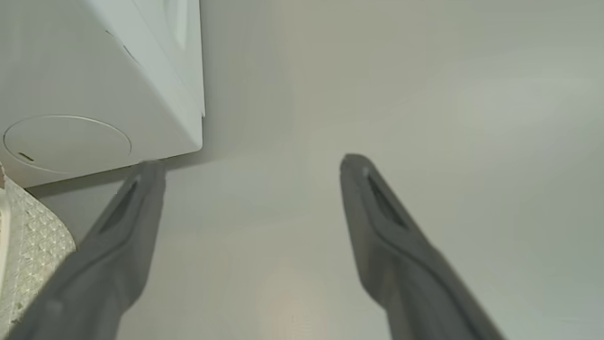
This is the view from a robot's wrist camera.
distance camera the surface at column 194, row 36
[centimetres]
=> 51.0 centimeters
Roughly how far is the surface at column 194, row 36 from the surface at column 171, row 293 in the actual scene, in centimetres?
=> 29.2 centimeters
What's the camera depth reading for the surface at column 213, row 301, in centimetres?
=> 40.2 centimeters
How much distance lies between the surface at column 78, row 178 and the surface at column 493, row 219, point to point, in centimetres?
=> 42.6 centimeters
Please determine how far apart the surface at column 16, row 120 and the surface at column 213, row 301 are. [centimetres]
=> 23.3 centimeters
